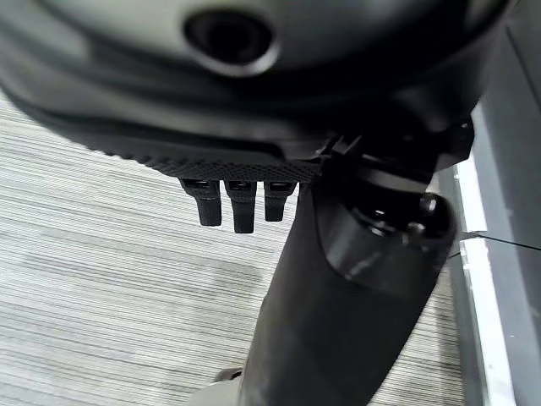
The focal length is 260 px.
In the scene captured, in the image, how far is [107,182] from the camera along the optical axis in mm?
627

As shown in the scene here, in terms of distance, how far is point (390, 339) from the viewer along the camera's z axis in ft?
0.270

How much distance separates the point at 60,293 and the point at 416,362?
2.525 ft

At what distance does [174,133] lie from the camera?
0.061 metres

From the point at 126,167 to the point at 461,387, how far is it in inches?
36.41

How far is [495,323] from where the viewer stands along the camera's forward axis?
0.552 m

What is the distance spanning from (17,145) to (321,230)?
0.895 m

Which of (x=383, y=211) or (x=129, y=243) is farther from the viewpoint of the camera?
(x=129, y=243)

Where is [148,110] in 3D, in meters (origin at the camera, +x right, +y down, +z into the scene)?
(-0.029, -0.022, 0.055)

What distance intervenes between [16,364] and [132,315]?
0.222 m

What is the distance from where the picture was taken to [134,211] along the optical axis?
0.609 metres

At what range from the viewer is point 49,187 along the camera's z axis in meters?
0.608

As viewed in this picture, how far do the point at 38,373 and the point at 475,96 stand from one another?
2.437 feet

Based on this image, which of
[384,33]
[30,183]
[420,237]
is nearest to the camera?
[384,33]

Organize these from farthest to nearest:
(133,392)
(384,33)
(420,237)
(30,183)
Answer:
(30,183) > (133,392) > (420,237) > (384,33)

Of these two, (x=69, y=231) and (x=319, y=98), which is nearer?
(x=319, y=98)

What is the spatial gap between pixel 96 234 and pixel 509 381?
91.6 cm

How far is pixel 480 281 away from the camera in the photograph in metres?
0.602

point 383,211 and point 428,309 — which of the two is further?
point 428,309

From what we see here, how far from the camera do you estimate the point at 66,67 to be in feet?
0.154

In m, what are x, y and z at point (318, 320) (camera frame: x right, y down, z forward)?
(0.012, 0.037, 0.088)

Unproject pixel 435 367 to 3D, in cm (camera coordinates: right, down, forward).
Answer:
(33.3, 33.6, 55.3)

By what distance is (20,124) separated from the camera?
2.158ft
